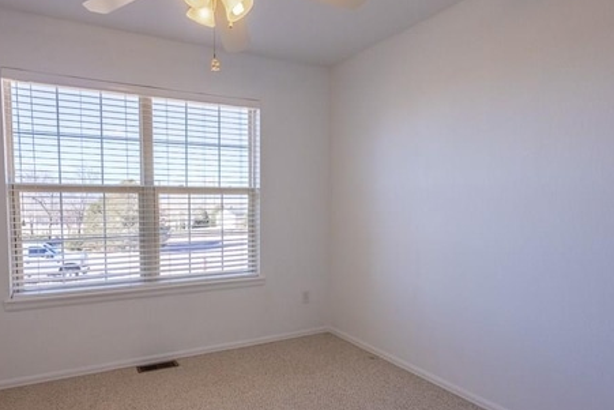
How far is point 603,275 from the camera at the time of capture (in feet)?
6.79

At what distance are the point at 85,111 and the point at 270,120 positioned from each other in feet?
4.81

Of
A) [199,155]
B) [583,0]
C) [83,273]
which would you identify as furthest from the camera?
[199,155]

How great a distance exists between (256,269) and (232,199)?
0.65 m

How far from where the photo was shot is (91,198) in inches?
112

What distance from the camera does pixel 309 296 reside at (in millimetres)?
3815

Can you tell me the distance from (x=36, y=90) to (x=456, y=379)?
339cm

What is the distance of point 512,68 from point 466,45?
0.37 meters

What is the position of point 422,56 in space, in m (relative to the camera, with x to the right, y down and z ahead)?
(0.78, -1.02, 3.00)

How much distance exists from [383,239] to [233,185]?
1308mm

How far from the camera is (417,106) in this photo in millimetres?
3058

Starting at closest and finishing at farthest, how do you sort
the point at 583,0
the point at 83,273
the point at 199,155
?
the point at 583,0 < the point at 83,273 < the point at 199,155

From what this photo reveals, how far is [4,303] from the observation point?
2.48 m

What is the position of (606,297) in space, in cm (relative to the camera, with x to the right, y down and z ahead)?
(139, 44, 205)

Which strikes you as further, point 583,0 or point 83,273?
point 83,273

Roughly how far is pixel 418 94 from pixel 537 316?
162cm

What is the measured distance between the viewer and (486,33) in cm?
260

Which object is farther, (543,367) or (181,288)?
(181,288)

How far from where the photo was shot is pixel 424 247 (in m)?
3.00

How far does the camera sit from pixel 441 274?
2.87 meters

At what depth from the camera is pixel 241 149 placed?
11.5ft

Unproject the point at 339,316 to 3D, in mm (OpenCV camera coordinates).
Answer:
(290, 1039, 3791)

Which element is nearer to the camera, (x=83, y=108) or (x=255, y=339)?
(x=83, y=108)
